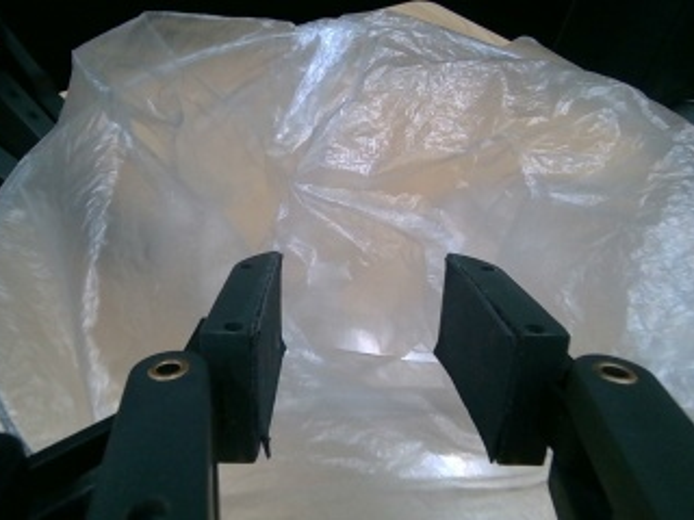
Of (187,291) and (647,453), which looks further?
(187,291)

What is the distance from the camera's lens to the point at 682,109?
1609 mm

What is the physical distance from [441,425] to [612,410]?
0.17 m

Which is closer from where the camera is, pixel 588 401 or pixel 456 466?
pixel 588 401

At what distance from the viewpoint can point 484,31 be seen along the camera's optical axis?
0.53 m

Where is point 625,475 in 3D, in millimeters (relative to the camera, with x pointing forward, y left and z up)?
(54, -31, -24)

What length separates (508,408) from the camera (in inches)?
3.05

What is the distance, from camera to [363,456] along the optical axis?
21.9 cm

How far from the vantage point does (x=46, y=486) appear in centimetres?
5.9

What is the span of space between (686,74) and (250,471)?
1.76 metres

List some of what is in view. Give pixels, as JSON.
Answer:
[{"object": "crumpled bag", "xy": [428, 139]}]

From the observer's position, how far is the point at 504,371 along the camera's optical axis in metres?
0.08

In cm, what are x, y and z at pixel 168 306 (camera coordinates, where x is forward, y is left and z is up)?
(25.6, 9.9, -2.6)

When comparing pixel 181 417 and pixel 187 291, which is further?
pixel 187 291

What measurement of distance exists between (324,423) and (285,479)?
0.03 m

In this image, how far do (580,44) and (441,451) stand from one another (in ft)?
4.75

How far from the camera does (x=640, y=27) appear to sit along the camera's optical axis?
1.24 metres

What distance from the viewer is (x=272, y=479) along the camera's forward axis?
0.21 meters
